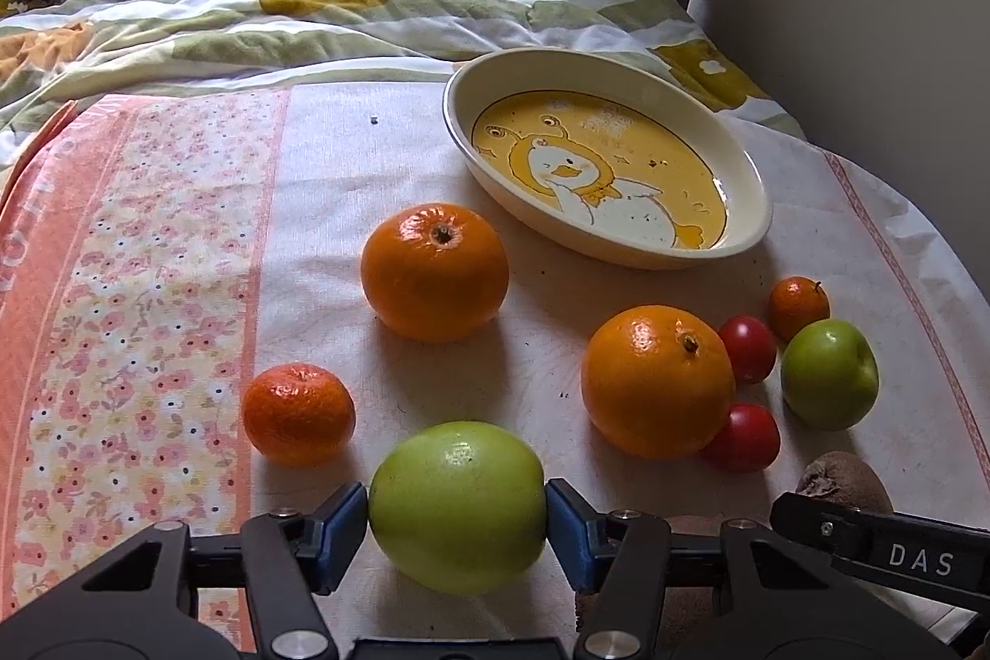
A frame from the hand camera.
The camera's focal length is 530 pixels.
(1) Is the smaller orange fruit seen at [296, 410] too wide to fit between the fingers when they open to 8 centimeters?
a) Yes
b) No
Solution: b
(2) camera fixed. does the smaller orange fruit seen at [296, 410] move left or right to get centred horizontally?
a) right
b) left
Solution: a
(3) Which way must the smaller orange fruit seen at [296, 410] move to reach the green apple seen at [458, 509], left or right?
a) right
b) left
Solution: a
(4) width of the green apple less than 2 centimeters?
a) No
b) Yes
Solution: a
